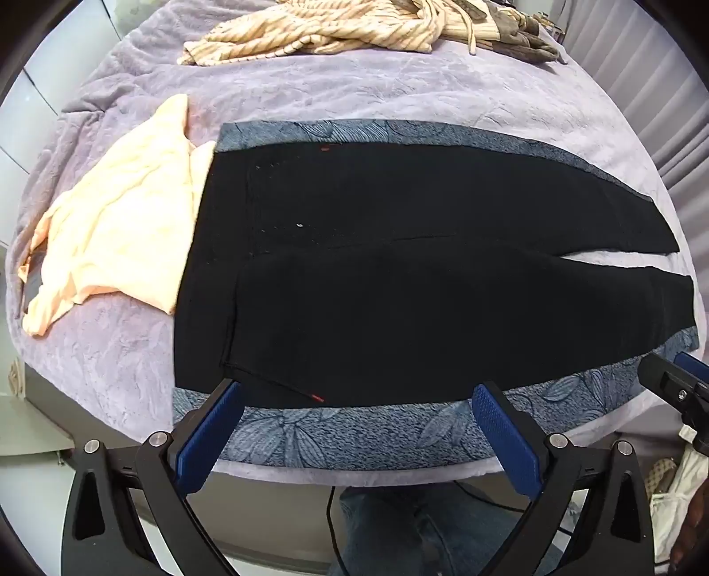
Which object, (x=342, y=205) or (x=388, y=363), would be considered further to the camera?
(x=342, y=205)

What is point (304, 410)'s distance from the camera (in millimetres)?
177

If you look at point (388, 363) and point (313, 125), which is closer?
point (388, 363)

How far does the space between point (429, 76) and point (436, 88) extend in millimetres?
44

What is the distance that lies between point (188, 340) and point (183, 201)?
0.535ft

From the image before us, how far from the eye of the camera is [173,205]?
0.807 ft

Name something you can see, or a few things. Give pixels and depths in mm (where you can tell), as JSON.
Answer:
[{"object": "bed", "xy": [399, 84], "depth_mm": 304}, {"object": "peach garment", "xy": [115, 234]}]

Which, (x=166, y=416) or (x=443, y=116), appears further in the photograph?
(x=443, y=116)

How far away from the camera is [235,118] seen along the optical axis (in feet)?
0.99

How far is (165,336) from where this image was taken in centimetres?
21.3

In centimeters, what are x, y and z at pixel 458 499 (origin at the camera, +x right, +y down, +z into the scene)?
(15.2, 29.4, 30.2)

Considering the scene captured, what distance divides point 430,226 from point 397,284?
0.08 metres

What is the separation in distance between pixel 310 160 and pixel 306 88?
183 millimetres

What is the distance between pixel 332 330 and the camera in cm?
18.4

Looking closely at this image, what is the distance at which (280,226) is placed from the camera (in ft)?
0.74

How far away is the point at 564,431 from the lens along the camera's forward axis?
0.529ft

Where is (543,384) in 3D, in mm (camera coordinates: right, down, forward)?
(148, 66, 170)

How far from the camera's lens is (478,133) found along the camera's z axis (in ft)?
0.85
